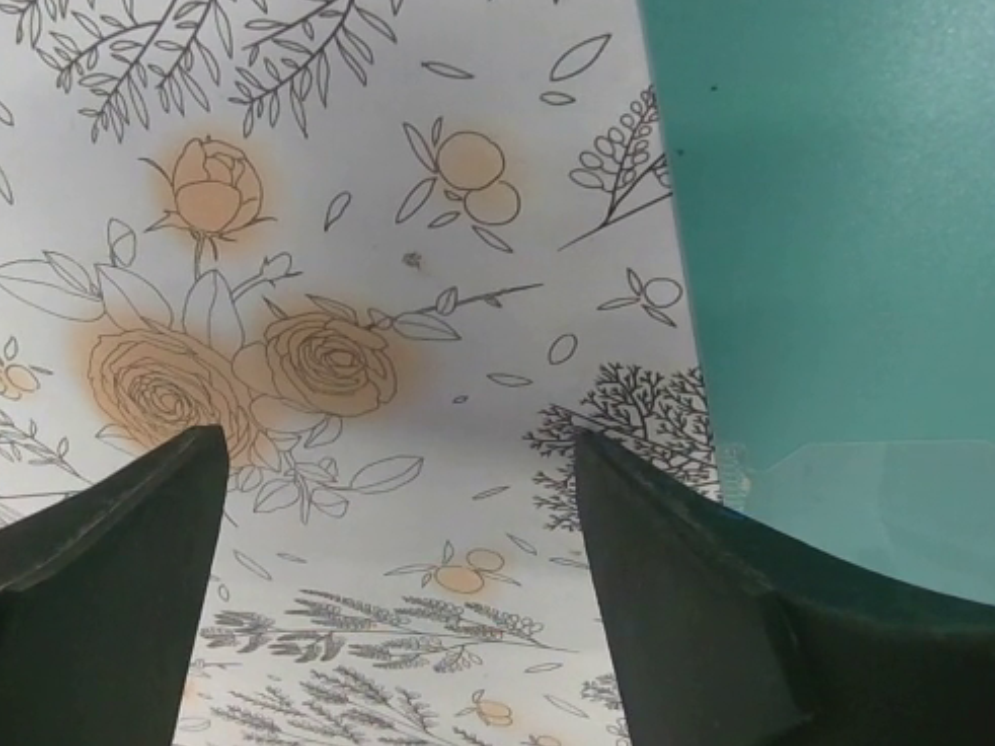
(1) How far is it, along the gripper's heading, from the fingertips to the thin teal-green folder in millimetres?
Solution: 10mm
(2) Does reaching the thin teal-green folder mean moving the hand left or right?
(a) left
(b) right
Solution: b
